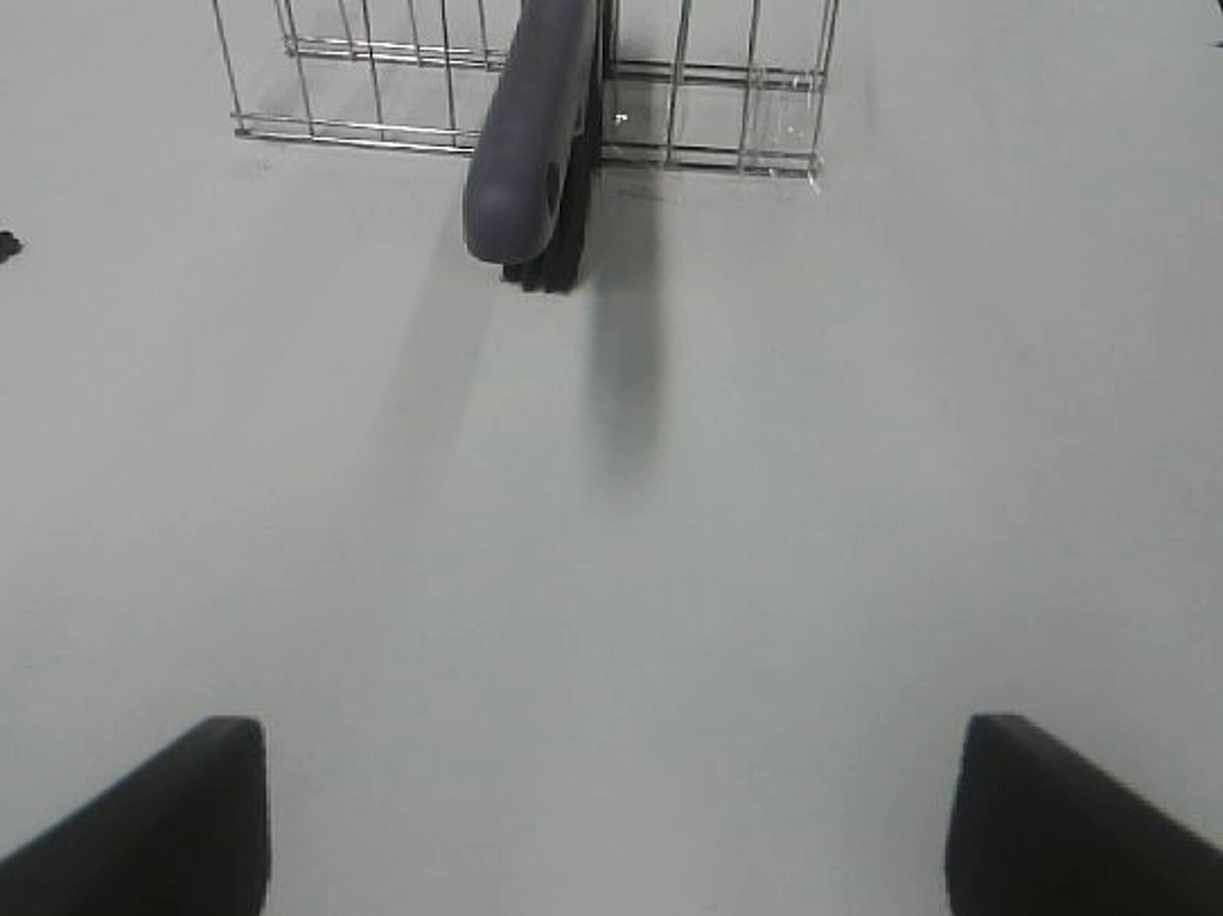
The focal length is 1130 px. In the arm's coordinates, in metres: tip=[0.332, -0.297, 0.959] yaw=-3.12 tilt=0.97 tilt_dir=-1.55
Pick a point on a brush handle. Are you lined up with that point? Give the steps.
Brush handle: pixel (524, 136)
Spot straight below the gripper: below the image
Gap right in the image ≈ -0.022 m
Gap up in the image ≈ 0.251 m
Image right, in the arm's axes = (cos(yaw), sin(yaw)) = (cos(-3.12), sin(-3.12)) = (-1.000, -0.022)
Image up, in the arm's axes = (-sin(yaw), cos(yaw)) = (0.022, -1.000)
Move = gap right · image right + gap up · image up = -0.022 · (-1.000, -0.022) + 0.251 · (0.022, -1.000) = (0.028, -0.251) m
Goal = tip + move = (0.332, -0.297) + (0.028, -0.251) = (0.360, -0.548) m
Length of the move = √(0.028² + (-0.251)²) = 0.253 m
Lined up (within 0.02 m)? 0.253 ≥ 0.02, so no
